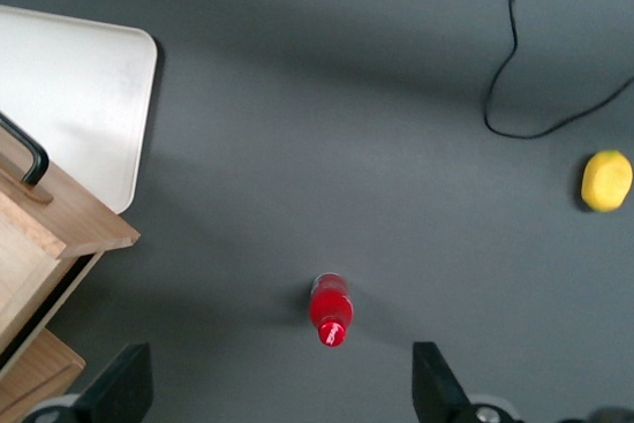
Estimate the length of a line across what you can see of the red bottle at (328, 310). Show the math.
Physical span ≈ 4.9 cm
Opposite edges: (310, 310), (352, 310)
Span in the image = 352 − 310 = 42 px
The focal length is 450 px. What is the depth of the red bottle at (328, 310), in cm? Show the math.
Distance from the camera = focal length × physical span ÷ span in the image = 450 × 4.9 ÷ 42 = 52.5 cm
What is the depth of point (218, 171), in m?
0.639
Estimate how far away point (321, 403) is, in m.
0.647
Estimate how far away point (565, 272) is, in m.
0.631
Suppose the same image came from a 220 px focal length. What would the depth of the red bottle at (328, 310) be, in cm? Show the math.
Distance from the camera = focal length × physical span ÷ span in the image = 220 × 4.9 ÷ 42 = 25.7 cm
